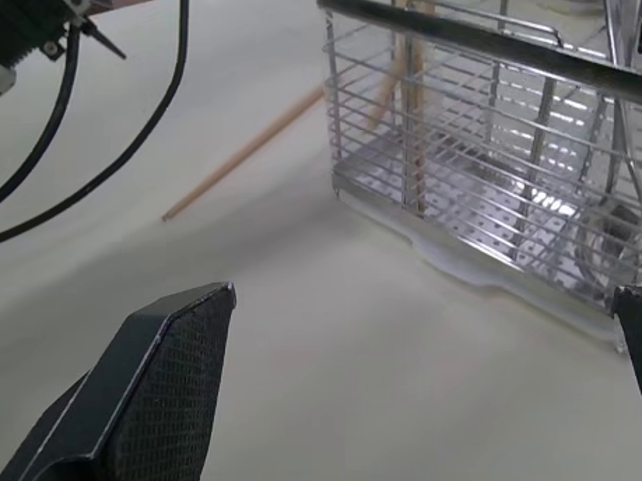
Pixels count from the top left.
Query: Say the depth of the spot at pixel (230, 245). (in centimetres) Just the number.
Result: 34.9
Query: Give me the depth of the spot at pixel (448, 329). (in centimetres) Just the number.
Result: 28.5
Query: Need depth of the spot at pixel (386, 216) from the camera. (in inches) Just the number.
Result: 13.9
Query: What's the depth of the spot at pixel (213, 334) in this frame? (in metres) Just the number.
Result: 0.093
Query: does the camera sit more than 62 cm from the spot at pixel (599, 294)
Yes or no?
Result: No
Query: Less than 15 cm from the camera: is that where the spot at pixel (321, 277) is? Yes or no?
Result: No
